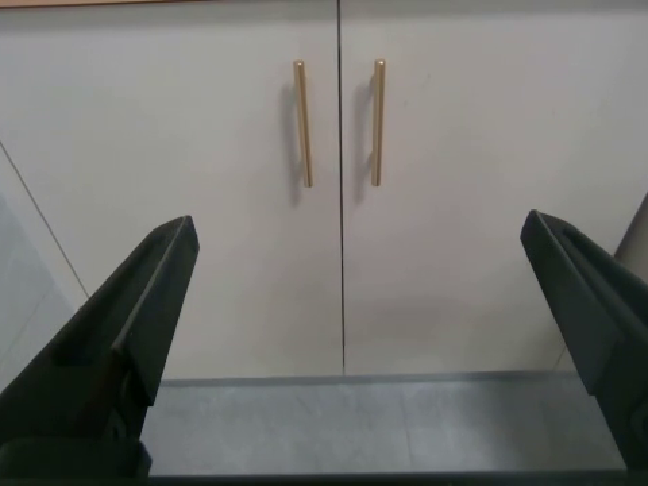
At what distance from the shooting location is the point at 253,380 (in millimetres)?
940

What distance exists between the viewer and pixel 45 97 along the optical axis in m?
0.463

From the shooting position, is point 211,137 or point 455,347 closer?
point 211,137

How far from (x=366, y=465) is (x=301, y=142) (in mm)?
626

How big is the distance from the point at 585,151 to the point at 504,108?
0.124m

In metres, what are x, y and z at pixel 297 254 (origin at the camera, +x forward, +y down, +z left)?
(0.610, 0.016, 0.037)

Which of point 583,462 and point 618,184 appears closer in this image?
point 618,184

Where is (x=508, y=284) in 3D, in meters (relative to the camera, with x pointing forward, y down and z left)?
(0.659, 0.062, -0.278)

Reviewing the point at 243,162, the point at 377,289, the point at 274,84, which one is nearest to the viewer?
the point at 274,84

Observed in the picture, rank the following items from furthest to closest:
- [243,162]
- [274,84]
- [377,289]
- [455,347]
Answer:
[455,347]
[377,289]
[243,162]
[274,84]

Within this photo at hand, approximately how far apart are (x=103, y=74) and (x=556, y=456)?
947 millimetres

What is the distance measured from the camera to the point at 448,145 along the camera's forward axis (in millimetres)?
498

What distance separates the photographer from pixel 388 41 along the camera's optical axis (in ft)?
1.385

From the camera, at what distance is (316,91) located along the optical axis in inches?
17.88

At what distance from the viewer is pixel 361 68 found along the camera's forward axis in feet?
1.438

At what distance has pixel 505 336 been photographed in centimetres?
74.9

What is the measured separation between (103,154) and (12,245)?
0.684 feet

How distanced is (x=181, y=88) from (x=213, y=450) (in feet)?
2.228

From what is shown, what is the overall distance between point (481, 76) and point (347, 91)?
0.137m

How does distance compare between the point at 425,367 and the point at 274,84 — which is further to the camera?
the point at 425,367

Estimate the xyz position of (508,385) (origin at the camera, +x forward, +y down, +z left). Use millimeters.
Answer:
(921, 303, -391)

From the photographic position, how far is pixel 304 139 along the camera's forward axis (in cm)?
47.6

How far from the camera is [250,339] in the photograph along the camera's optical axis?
739 mm
